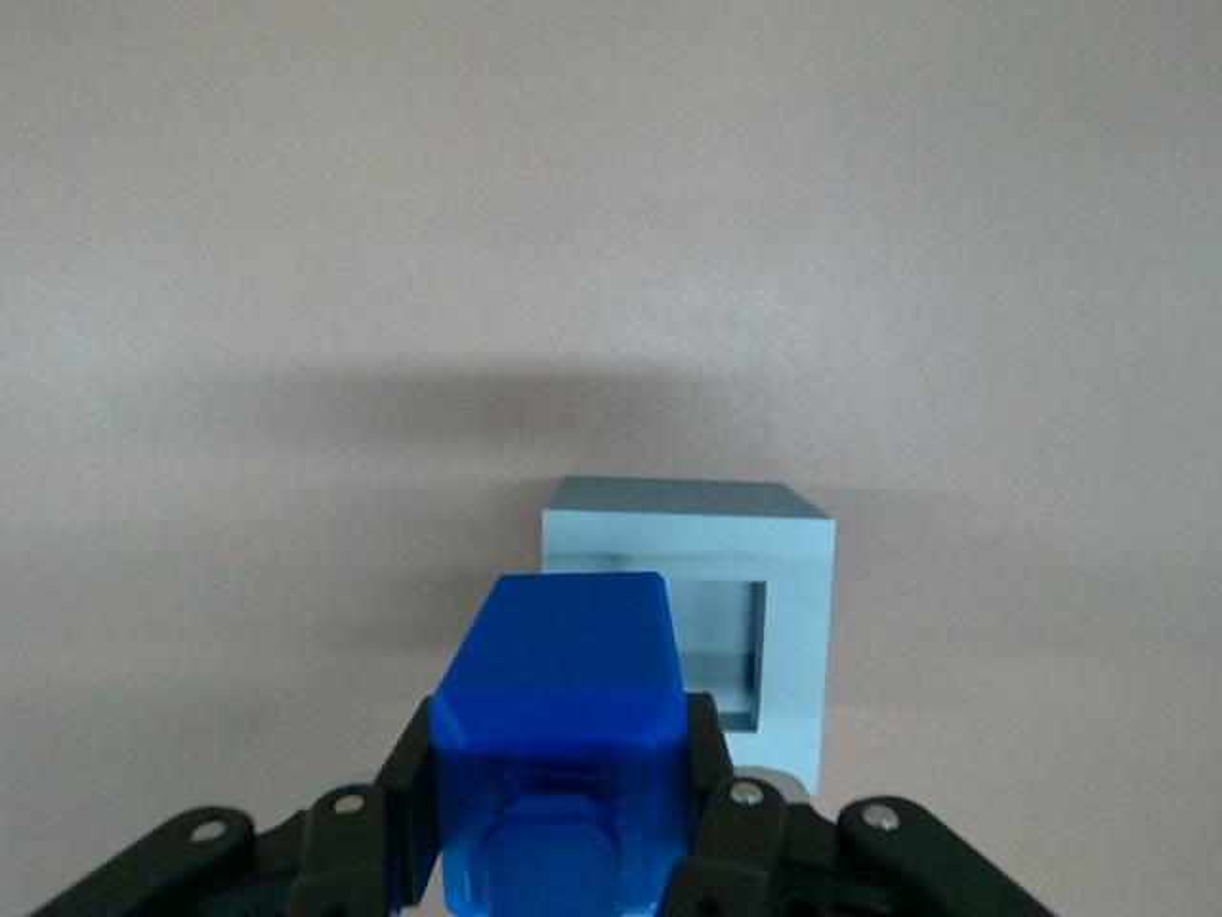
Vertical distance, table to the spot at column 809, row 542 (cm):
7.8
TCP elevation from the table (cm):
15.2
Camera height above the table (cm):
30.1
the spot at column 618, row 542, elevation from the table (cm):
7.7
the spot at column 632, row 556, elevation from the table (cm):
7.7
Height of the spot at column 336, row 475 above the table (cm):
0.0
